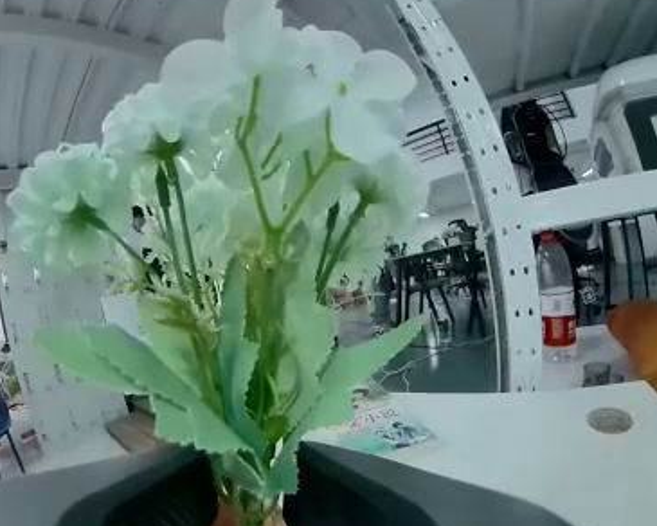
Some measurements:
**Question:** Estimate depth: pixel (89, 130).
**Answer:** The depth is 1882mm.

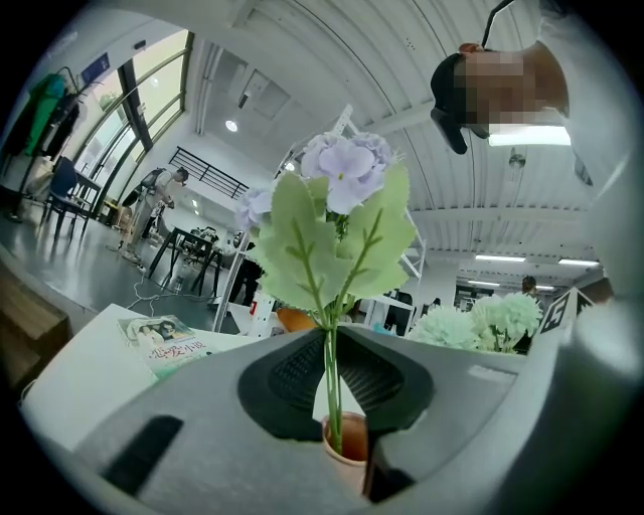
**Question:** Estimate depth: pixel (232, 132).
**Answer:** The depth is 3780mm.

